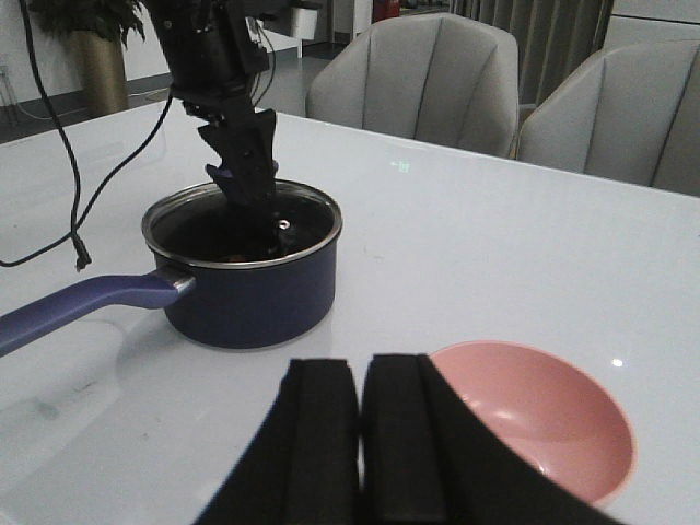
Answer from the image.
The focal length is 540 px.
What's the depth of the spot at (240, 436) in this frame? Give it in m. 0.379 m
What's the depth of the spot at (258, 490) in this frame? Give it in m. 0.070 m
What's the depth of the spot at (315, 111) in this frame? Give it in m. 1.233 m
